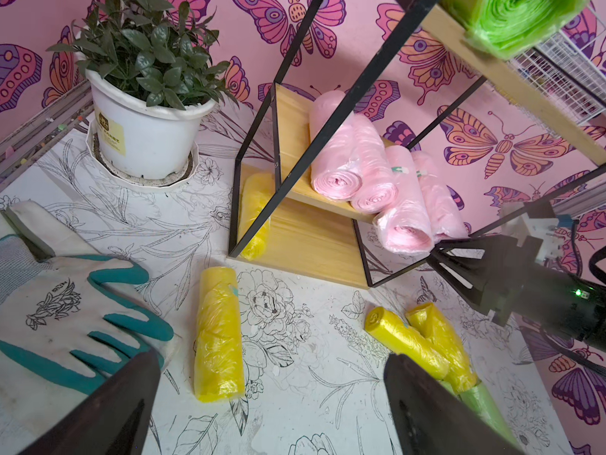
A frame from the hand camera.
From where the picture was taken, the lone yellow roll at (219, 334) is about 281 millimetres away.
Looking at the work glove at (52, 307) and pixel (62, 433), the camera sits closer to pixel (62, 433).
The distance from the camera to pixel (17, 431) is 192 millimetres.
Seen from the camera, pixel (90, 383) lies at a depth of 217 millimetres.
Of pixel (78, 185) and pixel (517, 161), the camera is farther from pixel (517, 161).
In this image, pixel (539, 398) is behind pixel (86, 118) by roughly 299 millimetres.
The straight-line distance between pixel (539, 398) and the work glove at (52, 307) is 946 millimetres.
